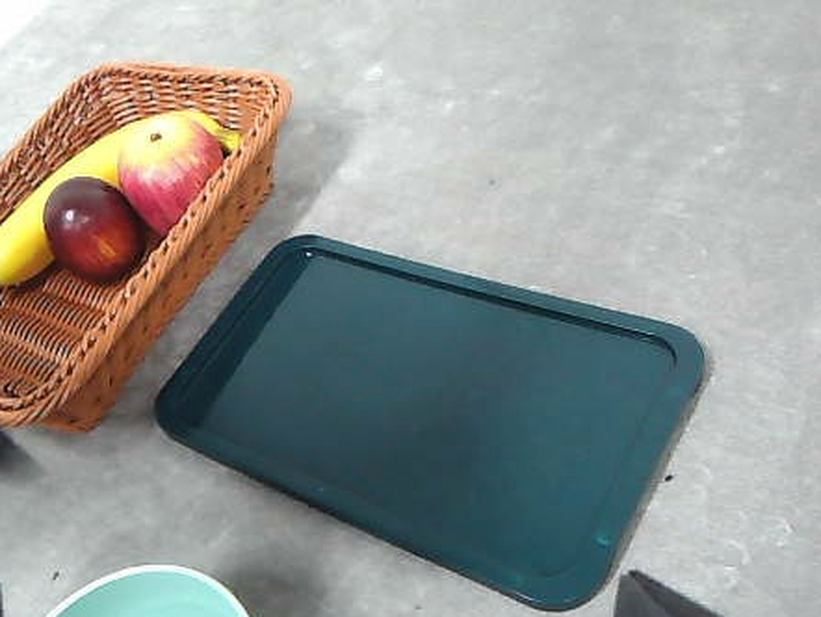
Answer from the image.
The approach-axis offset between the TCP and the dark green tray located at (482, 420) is 28.8 centimeters.
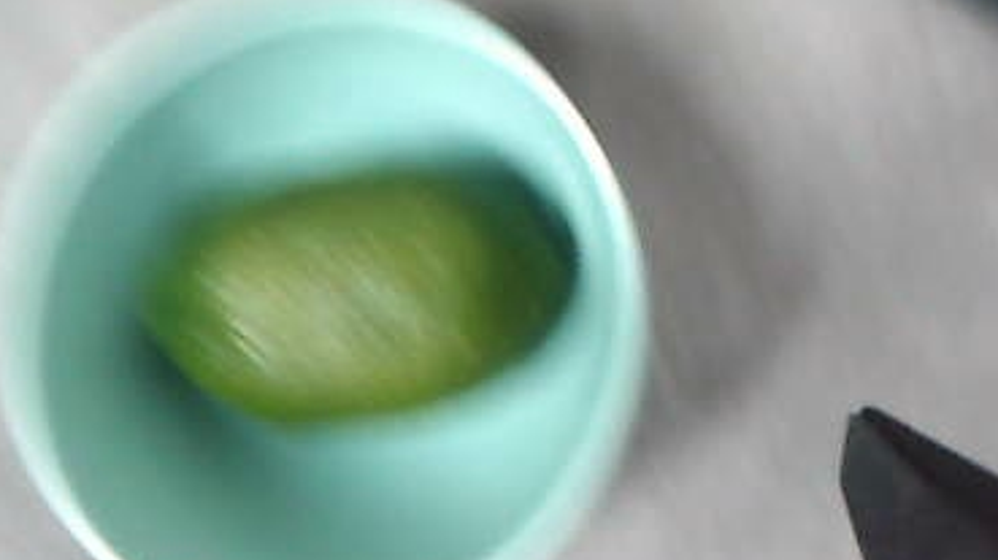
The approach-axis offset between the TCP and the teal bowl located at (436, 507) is 9.9 centimeters.
